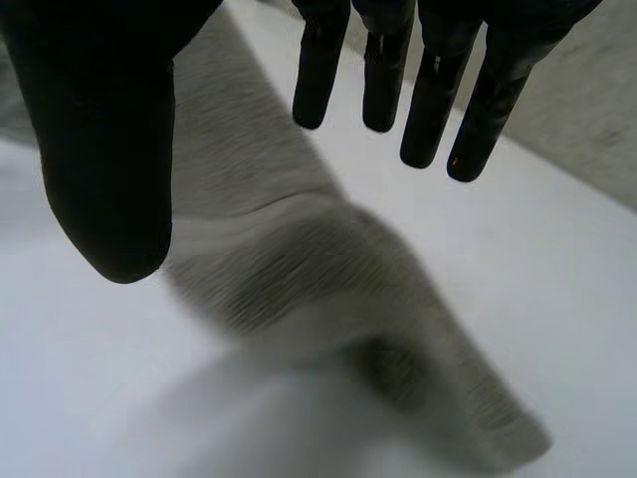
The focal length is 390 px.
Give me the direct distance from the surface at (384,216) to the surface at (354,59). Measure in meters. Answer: 0.467 meters.
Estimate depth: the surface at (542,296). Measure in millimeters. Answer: 408 millimeters.
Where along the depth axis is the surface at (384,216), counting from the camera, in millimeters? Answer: 442 millimeters.
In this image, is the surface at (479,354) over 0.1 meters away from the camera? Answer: Yep.
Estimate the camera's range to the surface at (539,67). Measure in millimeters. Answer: 599 millimeters.
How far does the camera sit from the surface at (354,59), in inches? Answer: 30.5 inches.
